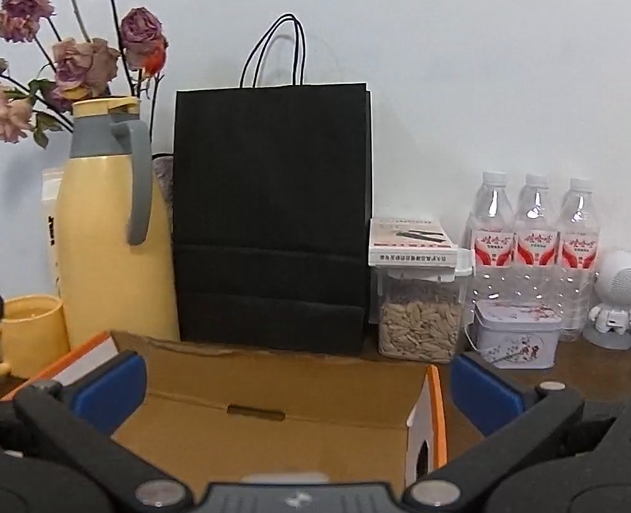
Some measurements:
**the camera and the spot at [151, 388] more than 0.8 metres apart? Answer yes or no.**
no

**Measure the straight-line distance from the black paper bag @ [274, 219] to the lavender tin @ [517, 335]. Measure in meters. Reply in plain English.**
About 0.324 metres, straight-line.

**How far does the lavender tin @ [517, 335] lie from the point of view of this shot (meters)? Reply in plain English.**
Its depth is about 0.514 metres.

**How far apart, point to point, are the spot at [45, 332] and the spot at [167, 115] (meters)? Reply in plain English.**
Roughly 0.374 metres in a straight line.

**How far does the black paper bag @ [274, 219] lie from the point of view of this shot (meters)? Reply in plain English.**
Close to 0.566 metres.

**i need the depth for the spot at [451, 217]
Measure in meters. Reply in plain English.**
Roughly 0.634 metres.

**camera to the spot at [524, 202] distance pls
Measure in meters. Reply in plain English.**
It's roughly 0.591 metres from the lens.

**Tell me the distance from the viewpoint to the spot at [580, 244]. Measure in meters. Reply in plain English.**
The spot at [580, 244] sits about 0.552 metres away.

